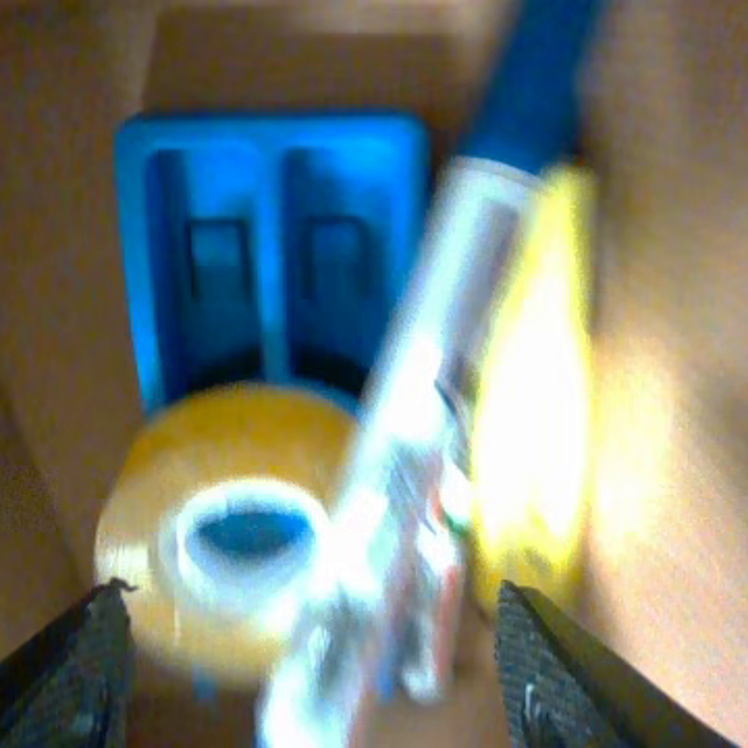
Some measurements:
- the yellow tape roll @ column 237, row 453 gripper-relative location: left 1.4 centimeters / up 0.9 centimeters / forward 2.9 centimeters
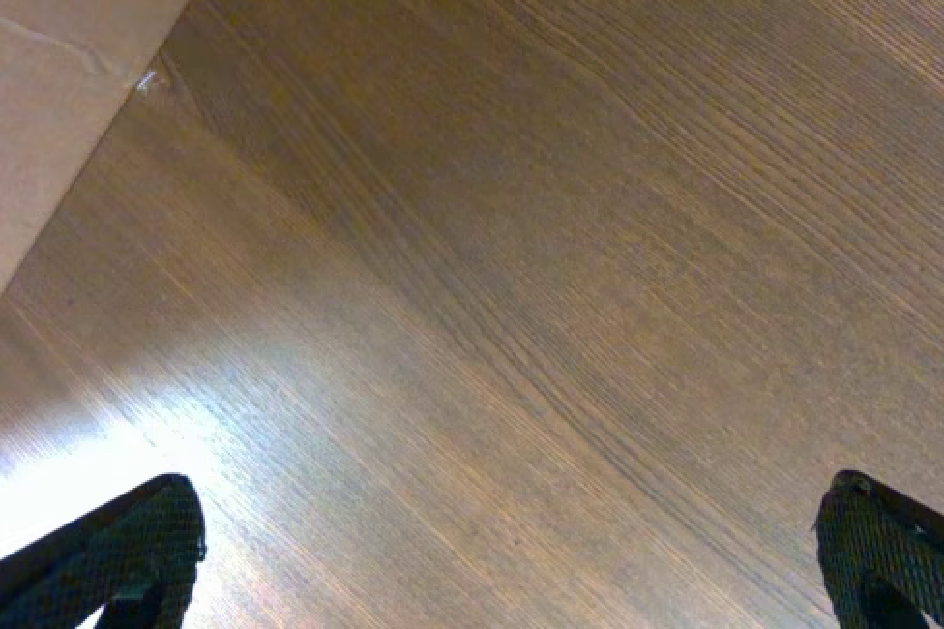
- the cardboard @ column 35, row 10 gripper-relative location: left 28.1 centimeters / up 5.5 centimeters / forward 32.2 centimeters
